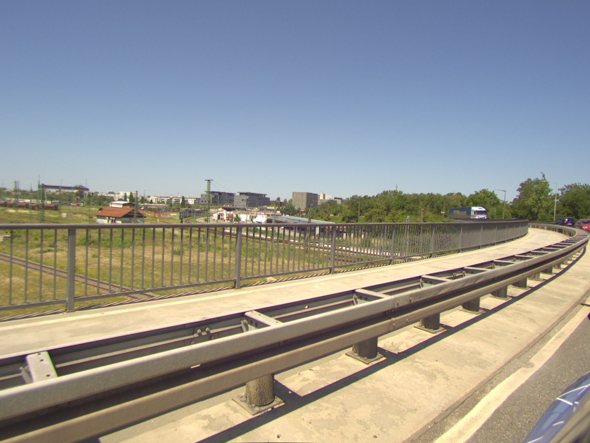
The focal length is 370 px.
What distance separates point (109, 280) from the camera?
141 feet

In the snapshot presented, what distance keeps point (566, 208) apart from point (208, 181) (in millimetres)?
72283

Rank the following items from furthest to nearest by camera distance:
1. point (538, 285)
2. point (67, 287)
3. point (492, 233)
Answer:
point (67, 287) > point (492, 233) > point (538, 285)

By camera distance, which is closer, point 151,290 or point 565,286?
point 565,286

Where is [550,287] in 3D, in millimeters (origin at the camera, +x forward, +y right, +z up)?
(7432, 4952, -1228)

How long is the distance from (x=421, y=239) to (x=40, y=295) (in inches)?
1446

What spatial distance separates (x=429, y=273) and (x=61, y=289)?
129 ft

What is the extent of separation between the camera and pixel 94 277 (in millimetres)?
44094

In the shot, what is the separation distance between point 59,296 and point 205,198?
4257 centimetres

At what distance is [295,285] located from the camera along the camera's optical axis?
4476cm

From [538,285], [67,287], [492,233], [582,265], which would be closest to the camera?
[538,285]

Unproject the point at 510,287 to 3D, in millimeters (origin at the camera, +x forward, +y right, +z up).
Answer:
(7190, 4055, -1187)

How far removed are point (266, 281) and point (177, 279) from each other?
35.9ft

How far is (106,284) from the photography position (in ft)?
135

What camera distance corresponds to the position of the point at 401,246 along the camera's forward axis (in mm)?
9299

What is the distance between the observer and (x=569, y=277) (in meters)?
8.70

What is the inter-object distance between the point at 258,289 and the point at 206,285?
5.99m

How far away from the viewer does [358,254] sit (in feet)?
26.3

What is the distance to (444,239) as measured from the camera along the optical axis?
11336mm

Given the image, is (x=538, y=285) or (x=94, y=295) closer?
(x=538, y=285)

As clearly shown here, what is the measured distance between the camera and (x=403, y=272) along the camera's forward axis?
7.97m

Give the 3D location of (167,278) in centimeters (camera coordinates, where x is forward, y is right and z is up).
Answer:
(4385, -1550, -665)

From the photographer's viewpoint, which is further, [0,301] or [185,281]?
[185,281]
